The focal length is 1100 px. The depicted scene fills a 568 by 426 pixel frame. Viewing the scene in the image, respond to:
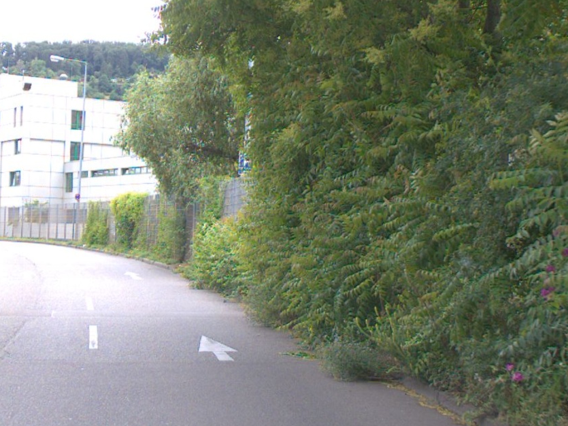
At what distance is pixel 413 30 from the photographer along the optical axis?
13.5 metres

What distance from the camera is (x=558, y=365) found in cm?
799

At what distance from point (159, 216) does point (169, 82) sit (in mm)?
9881

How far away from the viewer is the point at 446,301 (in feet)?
28.6

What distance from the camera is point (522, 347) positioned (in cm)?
756

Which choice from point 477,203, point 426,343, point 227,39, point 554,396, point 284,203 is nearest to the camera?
point 554,396

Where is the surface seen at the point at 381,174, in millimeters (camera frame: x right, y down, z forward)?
(1028, -391, 11800)

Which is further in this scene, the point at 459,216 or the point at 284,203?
the point at 284,203

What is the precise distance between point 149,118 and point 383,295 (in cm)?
2469

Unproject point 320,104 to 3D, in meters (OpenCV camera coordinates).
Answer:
(0.42, -1.22, 13.02)

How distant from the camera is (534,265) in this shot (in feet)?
24.3

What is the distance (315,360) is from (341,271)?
164cm

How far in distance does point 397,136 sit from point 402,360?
2.18 metres

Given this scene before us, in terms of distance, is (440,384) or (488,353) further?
(440,384)

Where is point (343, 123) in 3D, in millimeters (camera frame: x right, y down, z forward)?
(669, -963, 12520)

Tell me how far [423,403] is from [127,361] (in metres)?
4.44

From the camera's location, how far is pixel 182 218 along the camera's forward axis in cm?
3909

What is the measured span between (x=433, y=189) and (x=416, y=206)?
0.25 meters

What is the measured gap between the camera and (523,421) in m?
8.12

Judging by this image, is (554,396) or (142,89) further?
(142,89)

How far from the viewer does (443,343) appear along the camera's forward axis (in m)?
9.54

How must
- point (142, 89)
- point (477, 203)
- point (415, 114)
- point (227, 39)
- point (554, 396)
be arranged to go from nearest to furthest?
point (554, 396) → point (477, 203) → point (415, 114) → point (227, 39) → point (142, 89)

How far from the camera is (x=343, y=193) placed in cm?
1147
